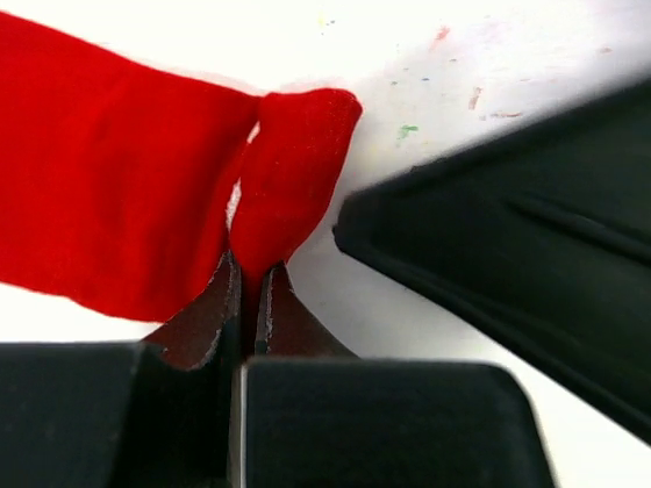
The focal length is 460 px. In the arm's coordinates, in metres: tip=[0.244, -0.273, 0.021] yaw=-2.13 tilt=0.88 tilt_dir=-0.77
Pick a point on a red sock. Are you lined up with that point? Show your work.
Red sock: at (73, 169)
Spot straight below the gripper: (252, 260)
Error right in the image ~ -0.060 m
Error up in the image ~ 0.031 m
Image right, in the arm's axes = (cos(yaw), sin(yaw)) = (cos(-2.13), sin(-2.13)) = (-0.531, -0.848)
Image up, in the arm's axes = (-sin(yaw), cos(yaw)) = (0.848, -0.531)
Move = error right * image right + error up * image up = -0.060 * (-0.531, -0.848) + 0.031 * (0.848, -0.531) = (0.058, 0.034) m
Goal = tip + move = (0.244, -0.273) + (0.058, 0.034) = (0.302, -0.239) m
Distance to move = sqrt(0.058**2 + 0.034**2) = 0.067 m
Lined up (within 0.02 m)? 0.067 >= 0.02, so no
